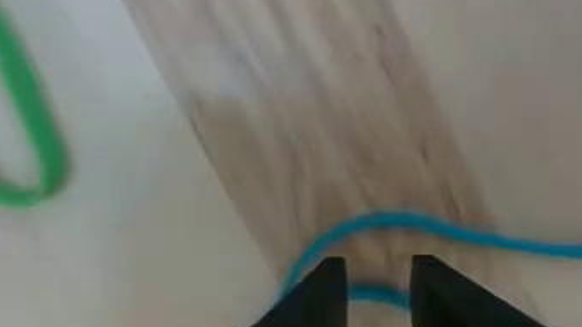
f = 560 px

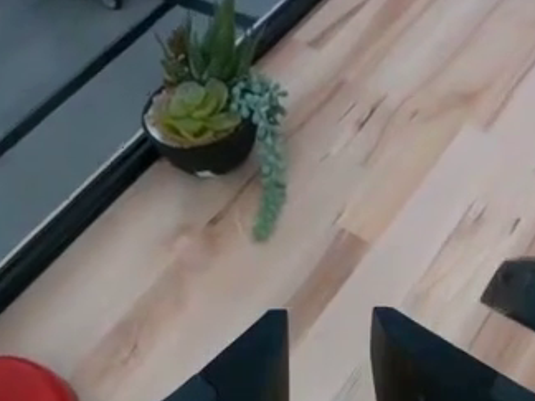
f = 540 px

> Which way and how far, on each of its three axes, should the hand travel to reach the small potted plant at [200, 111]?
Left by 3.1 inches / up by 0.2 inches / forward by 13.4 inches
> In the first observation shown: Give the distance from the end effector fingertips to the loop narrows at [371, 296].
Roughly 0.4 inches
